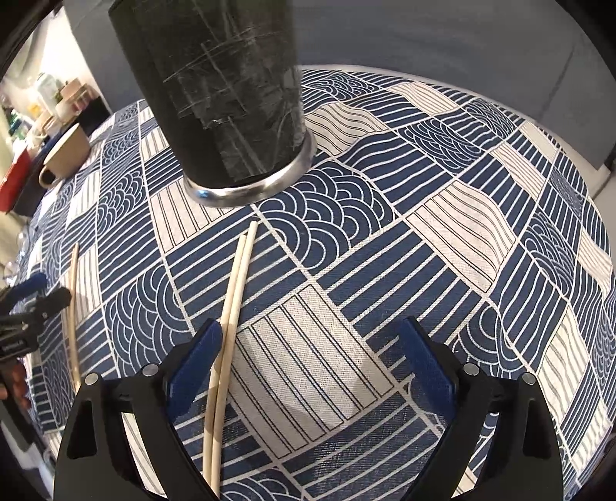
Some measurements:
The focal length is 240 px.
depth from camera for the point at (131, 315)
5.0 in
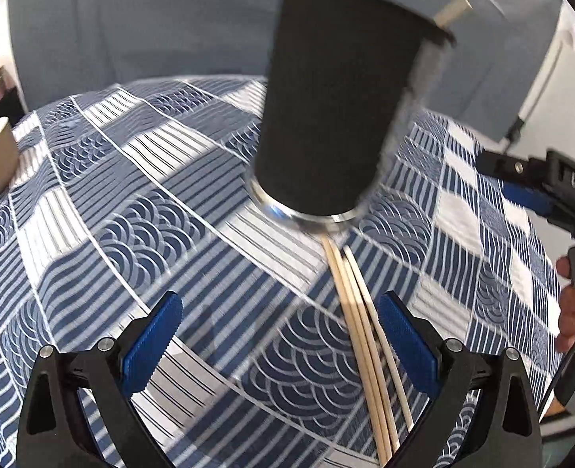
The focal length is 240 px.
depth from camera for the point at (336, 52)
3.3 in
